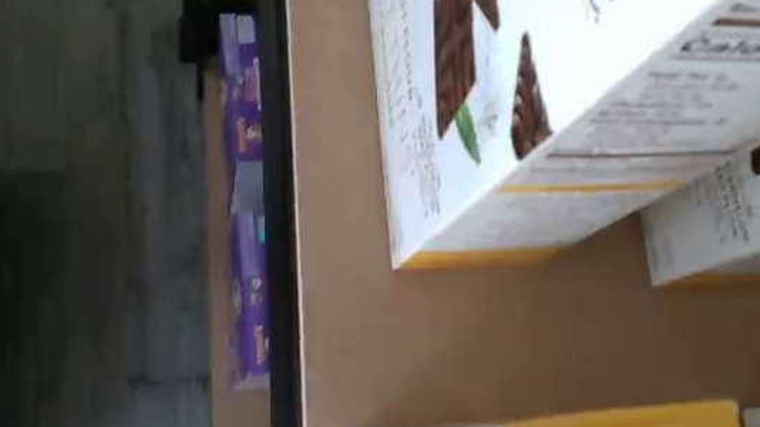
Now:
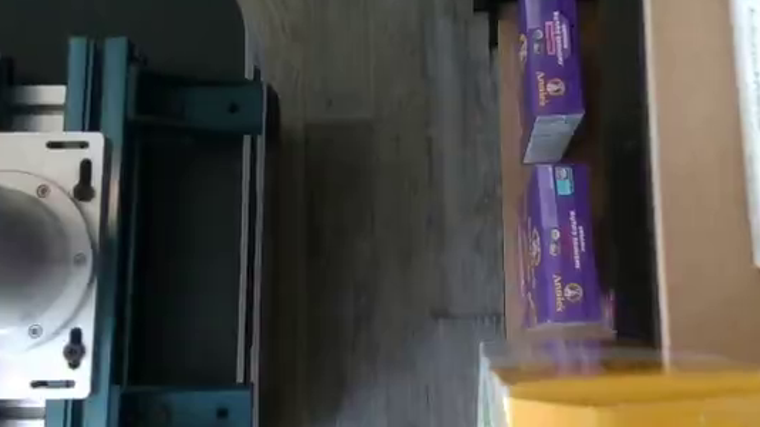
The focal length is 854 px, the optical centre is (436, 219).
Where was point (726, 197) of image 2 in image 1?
[366, 198]
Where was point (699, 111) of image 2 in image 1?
[340, 114]
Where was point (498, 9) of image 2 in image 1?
[205, 60]
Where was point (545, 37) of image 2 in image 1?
[245, 83]
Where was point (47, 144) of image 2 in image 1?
out of view
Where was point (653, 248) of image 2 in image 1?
[296, 251]
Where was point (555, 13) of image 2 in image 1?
[255, 60]
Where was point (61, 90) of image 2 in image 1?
out of view
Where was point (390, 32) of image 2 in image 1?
[86, 78]
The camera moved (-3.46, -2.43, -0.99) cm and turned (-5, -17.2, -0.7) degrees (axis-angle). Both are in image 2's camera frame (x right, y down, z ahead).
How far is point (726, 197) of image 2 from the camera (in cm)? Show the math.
Match in image 1: (366, 198)
Lens distortion: small
Corrected for the turn = (366, 198) rotated by (5, 17.2, 0.7) degrees = (627, 122)
Disparity in x = 627 − 726 = -99 px
Pixels from centre = 627 − 436 = 191 px
Depth = (focal length × move right − pixels from centre × move ahead) ÷ disparity = (854 × (-3.46) − 191 × (-0.99)) ÷ (-99) = (-2954.84 − (-189.09)) ÷ (-99) = -2765.75 ÷ (-99) = 27.9 cm
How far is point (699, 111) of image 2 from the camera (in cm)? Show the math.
Match in image 1: (340, 114)
Lens distortion: small
Corrected for the turn = (340, 114) rotated by (5, 17.2, 0.7) degrees = (601, 35)
Disparity in x = 601 − 699 = -98 px
Pixels from centre = 601 − 436 = 165 px
Depth = (focal length × move right − pixels from centre × move ahead) ÷ disparity = (854 × (-3.46) − 165 × (-0.99)) ÷ (-98) = (-2954.84 − (-163.35)) ÷ (-98) = -2791.49 ÷ (-98) = 28.5 cm
